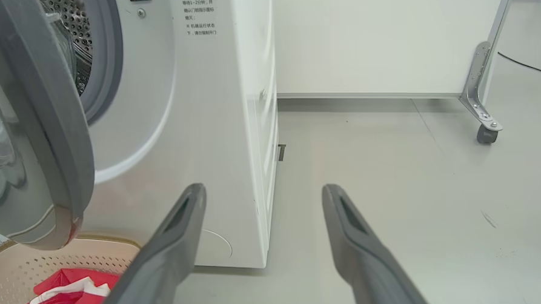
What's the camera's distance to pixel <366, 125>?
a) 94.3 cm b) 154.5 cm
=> a)
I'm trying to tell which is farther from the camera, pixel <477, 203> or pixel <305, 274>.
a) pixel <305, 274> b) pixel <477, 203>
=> b)
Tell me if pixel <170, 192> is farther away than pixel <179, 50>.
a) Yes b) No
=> a)
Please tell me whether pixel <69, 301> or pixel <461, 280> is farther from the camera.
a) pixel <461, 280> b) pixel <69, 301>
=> a)
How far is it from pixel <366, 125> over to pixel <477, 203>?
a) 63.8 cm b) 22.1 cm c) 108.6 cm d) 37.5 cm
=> d)
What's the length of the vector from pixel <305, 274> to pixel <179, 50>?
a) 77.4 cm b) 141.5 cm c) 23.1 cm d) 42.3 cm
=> d)
